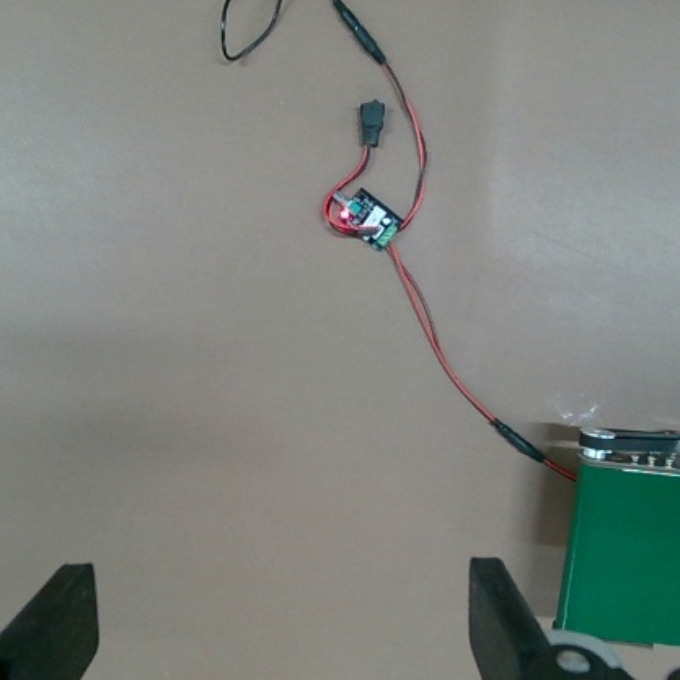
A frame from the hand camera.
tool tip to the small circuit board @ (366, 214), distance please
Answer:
Around 432 millimeters to the small circuit board @ (366, 214).
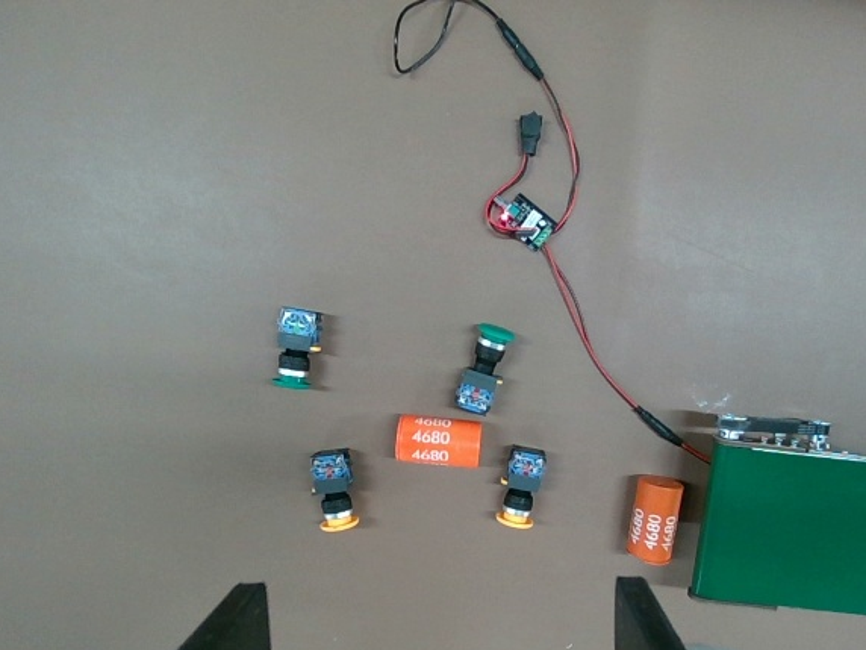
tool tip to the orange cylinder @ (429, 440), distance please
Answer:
Around 402 millimeters to the orange cylinder @ (429, 440).
